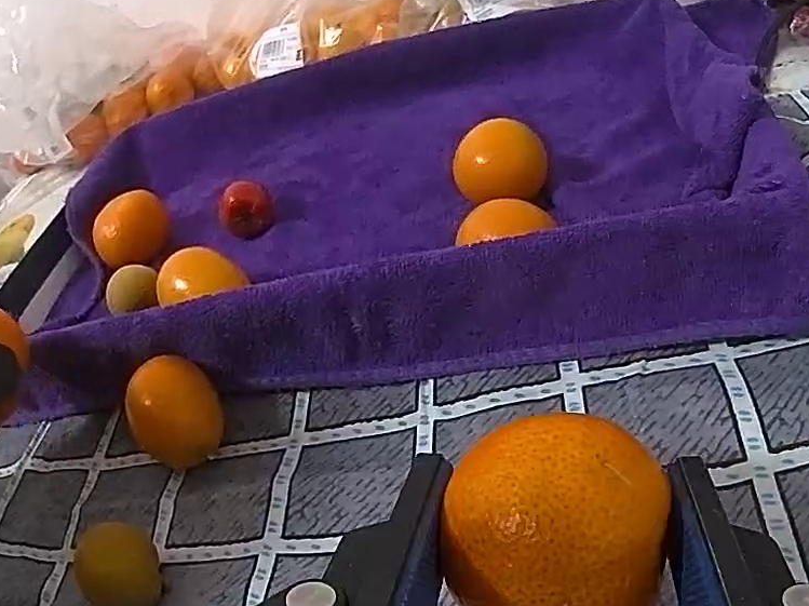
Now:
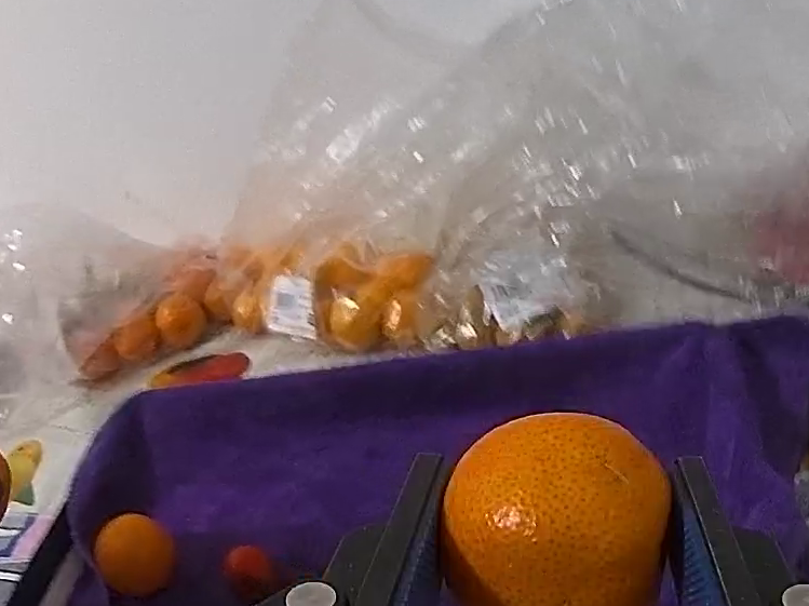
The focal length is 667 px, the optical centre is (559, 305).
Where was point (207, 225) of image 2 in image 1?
[192, 13]
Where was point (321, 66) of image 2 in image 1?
out of view
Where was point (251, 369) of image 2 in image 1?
hidden
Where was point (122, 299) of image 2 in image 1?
[113, 79]
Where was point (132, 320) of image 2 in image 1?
[123, 95]
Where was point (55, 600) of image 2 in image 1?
[51, 286]
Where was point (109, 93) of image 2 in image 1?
out of view
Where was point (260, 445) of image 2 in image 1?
[252, 142]
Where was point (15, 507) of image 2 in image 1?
[6, 268]
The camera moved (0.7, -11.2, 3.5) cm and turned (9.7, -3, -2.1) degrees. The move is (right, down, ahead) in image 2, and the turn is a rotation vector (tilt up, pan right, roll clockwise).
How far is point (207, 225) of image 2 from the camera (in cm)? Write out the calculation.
Match in image 1: (192, 13)
Lens distortion: too large to triangulate
Depth ≈ 50.0 cm
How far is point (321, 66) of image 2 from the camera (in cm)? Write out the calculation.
Match in image 1: out of view, so can't triangulate
Depth ≈ 35.6 cm
